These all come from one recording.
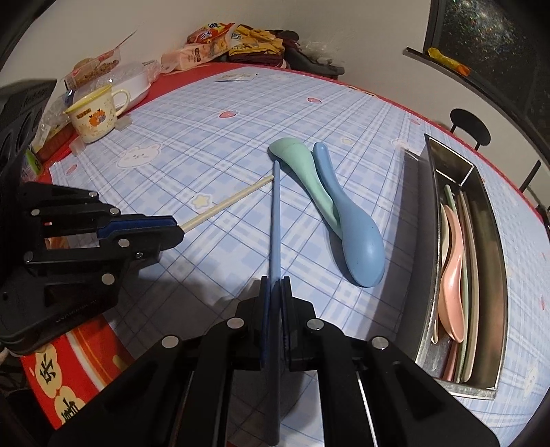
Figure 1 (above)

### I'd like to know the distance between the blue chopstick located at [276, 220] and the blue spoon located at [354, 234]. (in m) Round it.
0.06m

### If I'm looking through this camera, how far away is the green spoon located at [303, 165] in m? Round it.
0.18m

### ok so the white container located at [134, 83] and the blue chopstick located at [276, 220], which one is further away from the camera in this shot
the white container

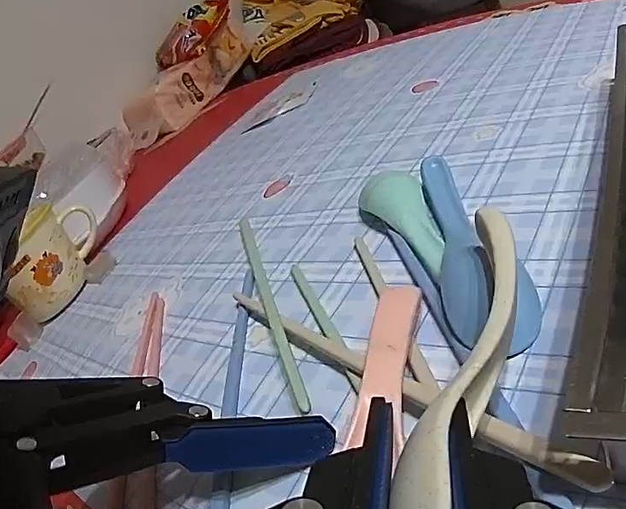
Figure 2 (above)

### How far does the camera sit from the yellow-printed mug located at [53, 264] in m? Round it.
0.46m

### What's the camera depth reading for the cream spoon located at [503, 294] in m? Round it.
0.15m

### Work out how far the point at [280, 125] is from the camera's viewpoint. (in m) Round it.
0.57m

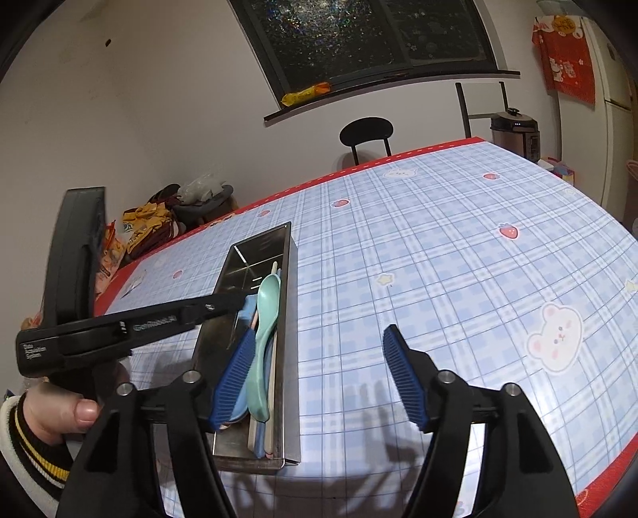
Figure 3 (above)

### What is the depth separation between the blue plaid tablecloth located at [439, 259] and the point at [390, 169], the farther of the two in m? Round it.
0.22m

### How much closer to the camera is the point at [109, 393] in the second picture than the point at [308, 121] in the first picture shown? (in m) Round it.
0.09m

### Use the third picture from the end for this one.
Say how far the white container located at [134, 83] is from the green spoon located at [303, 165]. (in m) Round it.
0.42m

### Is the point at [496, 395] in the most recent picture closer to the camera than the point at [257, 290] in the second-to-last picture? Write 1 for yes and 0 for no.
1

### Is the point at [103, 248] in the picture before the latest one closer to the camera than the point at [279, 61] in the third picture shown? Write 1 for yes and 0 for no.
1

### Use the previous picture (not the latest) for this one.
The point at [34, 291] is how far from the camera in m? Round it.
0.45m

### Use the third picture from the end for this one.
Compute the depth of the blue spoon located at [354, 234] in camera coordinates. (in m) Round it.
0.14m

